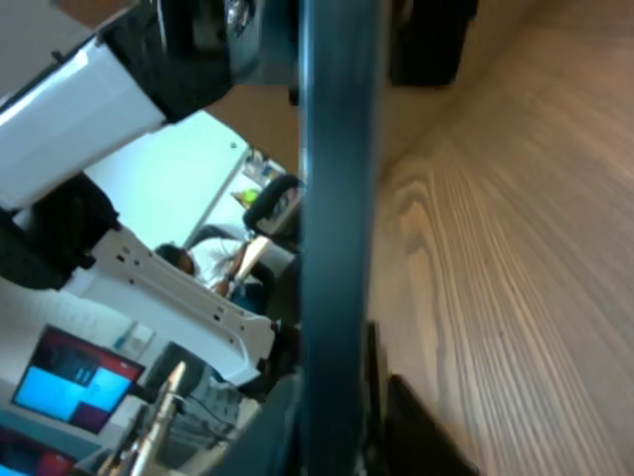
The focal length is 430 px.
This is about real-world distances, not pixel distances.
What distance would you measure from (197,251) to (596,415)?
294.4 cm

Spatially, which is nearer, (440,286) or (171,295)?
(171,295)

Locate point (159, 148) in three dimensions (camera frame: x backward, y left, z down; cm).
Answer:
(-269.3, 96.2, -54.8)

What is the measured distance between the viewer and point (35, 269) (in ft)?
1.165

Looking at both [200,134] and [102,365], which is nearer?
[102,365]

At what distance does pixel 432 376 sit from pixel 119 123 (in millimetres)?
381

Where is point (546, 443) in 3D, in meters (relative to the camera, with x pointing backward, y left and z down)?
(-0.307, -0.172, 0.154)

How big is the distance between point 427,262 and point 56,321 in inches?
130.94

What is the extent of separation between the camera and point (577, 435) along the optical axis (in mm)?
290

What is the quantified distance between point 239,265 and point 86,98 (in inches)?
106.69

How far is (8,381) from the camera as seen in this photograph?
133.43 inches

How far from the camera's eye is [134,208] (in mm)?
2876

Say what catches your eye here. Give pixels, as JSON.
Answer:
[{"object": "phone", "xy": [338, 198]}]

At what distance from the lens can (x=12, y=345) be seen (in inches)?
128.01

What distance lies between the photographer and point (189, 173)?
2768mm

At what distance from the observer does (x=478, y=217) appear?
0.538 metres

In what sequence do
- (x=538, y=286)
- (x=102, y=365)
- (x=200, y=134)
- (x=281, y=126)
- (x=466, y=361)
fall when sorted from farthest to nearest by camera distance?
(x=200, y=134) → (x=102, y=365) → (x=281, y=126) → (x=466, y=361) → (x=538, y=286)

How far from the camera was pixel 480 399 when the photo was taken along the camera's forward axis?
384 mm
